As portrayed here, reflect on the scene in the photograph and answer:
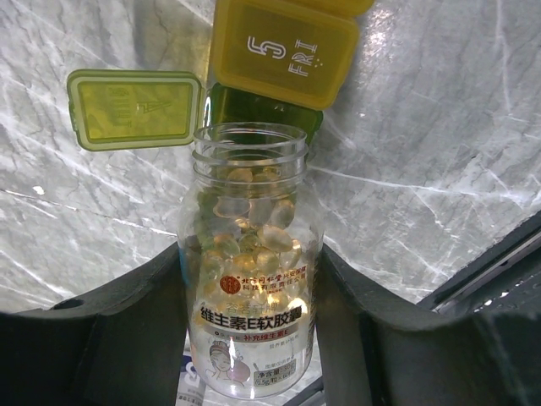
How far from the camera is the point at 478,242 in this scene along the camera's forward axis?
18.5 cm

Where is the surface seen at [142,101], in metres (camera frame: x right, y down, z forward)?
(-0.042, -0.034, 0.108)

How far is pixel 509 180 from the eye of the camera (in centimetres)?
15.3

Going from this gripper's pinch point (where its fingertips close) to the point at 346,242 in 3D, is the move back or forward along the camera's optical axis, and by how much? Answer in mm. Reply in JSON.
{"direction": "forward", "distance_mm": 46}

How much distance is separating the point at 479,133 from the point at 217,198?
114 mm

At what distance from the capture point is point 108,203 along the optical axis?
190 millimetres

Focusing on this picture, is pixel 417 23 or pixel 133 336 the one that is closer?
pixel 133 336

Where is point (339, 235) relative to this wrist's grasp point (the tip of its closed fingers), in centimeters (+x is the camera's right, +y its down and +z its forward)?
(4.6, 0.0, 4.2)

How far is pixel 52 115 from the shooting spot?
5.94 inches

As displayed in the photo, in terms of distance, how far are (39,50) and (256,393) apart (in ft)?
0.509

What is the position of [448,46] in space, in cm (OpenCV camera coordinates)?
(6.3, -5.6, 11.6)

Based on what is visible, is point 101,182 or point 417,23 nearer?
point 417,23

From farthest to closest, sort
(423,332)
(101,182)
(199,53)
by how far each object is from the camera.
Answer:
(101,182), (199,53), (423,332)

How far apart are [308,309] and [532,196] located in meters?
0.129

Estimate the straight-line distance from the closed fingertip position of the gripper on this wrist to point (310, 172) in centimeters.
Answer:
4.4

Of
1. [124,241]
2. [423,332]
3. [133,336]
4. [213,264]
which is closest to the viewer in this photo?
[423,332]

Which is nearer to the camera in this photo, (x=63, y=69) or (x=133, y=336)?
(x=133, y=336)

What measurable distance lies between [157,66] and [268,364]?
118 mm

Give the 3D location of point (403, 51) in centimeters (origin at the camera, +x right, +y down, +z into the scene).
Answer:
(4.8, -5.5, 11.8)

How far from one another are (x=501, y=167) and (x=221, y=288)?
136 millimetres

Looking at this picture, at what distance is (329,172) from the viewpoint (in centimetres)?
16.0

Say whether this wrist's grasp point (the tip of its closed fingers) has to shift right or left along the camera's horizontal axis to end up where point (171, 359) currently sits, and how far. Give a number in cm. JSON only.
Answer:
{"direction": "left", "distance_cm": 2.6}

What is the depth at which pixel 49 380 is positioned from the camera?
0.053 m

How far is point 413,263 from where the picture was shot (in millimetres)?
204

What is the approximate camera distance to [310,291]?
114mm

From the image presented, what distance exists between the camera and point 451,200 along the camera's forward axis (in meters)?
0.165

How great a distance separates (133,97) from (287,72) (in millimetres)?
50
